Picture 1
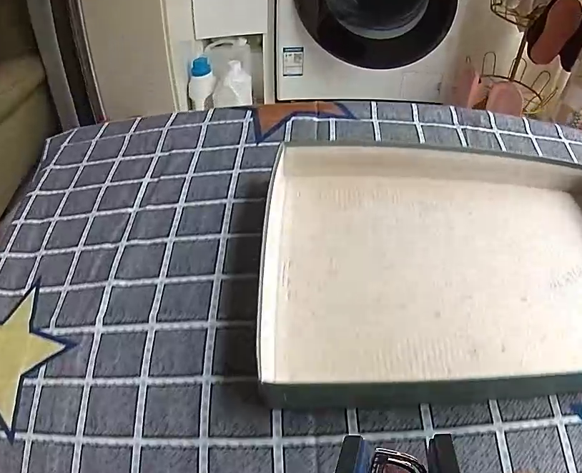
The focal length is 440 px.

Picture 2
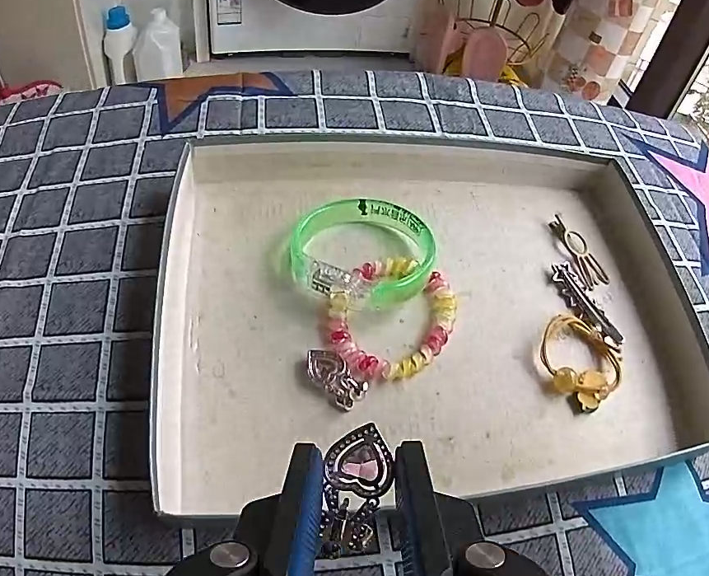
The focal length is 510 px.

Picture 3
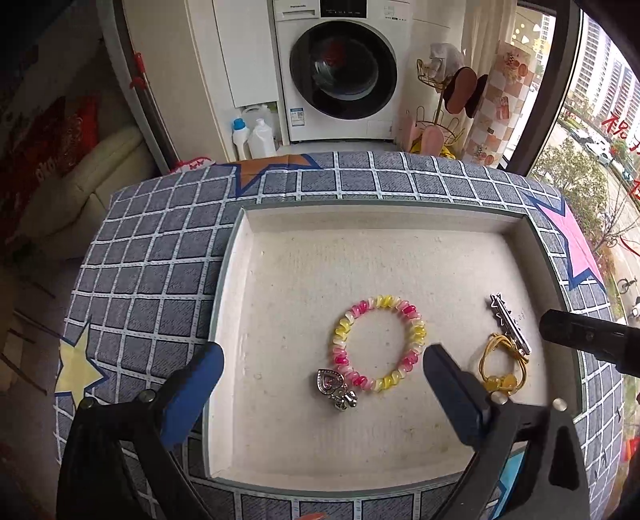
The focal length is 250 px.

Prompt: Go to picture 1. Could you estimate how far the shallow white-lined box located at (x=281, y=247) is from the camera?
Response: Approximately 318 millimeters.

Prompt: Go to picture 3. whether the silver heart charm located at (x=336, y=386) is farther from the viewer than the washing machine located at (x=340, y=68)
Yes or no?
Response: no

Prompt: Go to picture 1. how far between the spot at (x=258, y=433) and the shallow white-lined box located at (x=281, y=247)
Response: About 135 millimeters.

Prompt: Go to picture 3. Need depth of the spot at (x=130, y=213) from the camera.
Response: The spot at (x=130, y=213) sits about 260 millimeters away.

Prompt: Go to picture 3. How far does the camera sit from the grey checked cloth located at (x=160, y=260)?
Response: The grey checked cloth located at (x=160, y=260) sits about 219 millimeters away.

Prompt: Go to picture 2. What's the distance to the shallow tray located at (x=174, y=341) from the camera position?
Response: It's roughly 231 millimeters from the lens.

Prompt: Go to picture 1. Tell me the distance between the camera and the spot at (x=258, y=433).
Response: It's 227 millimeters away.

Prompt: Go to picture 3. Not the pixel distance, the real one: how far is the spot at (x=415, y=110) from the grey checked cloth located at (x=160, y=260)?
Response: Just about 1306 millimeters.

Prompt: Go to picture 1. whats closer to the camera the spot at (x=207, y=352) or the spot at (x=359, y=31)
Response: the spot at (x=207, y=352)

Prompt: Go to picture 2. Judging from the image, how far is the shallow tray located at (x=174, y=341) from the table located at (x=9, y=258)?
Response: Best guess: 136 millimeters.

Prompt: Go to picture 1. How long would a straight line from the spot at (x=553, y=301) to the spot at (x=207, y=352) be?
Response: About 238 millimeters.

